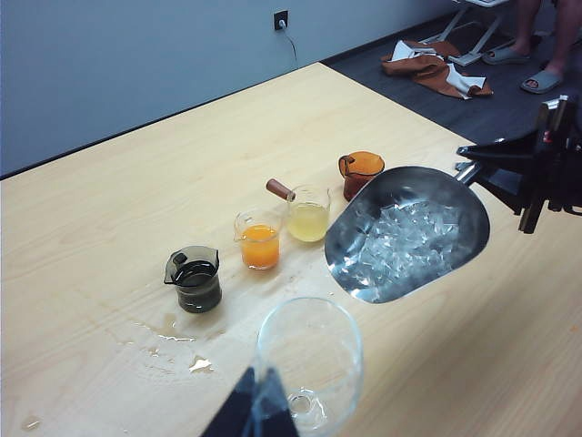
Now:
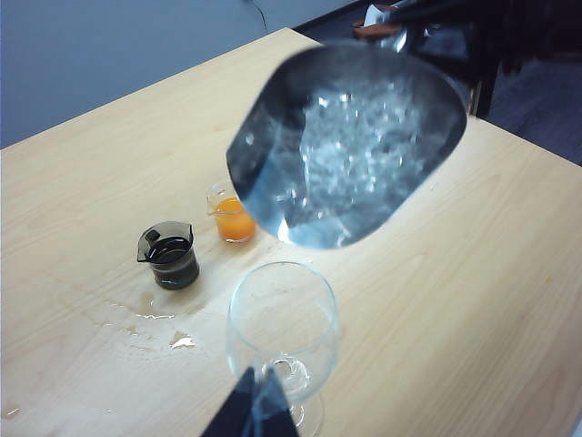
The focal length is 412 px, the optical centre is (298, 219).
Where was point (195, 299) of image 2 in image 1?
[216, 324]
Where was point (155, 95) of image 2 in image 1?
[189, 121]
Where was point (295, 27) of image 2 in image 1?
[324, 60]
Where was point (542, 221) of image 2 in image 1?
[568, 268]
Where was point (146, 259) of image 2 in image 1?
[173, 281]
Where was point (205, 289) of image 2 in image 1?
[227, 314]
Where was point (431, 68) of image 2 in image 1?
moved
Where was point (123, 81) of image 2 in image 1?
[155, 103]
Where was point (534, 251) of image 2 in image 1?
[559, 298]
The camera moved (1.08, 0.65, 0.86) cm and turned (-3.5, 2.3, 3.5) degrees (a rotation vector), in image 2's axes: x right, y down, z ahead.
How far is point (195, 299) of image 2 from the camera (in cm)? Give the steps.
Same point in image 1: (216, 324)
Lens distortion: small
With the camera's turn undone = (216, 324) rotated by (3.5, -2.3, -3.5) degrees = (206, 304)
Disparity in x = 206 - 195 = 11 px
Pixels from centre = 206 - 298 = -92 px
Depth = (focal length * move right - pixels from centre * move ahead) / disparity = (412 * 1.08 - (-92) * 0.86) / 11 = (444.96 - (-79.12)) / 11 = 524.08 / 11 = 47.6 cm
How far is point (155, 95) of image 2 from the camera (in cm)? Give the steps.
Same point in image 1: (189, 121)
Lens distortion: small
With the camera's turn undone = (189, 121) rotated by (3.5, -2.3, -3.5) degrees = (162, 100)
Disparity in x = 162 - 155 = 7 px, too small to triangulate
Estimated depth ≈ 75.9 cm
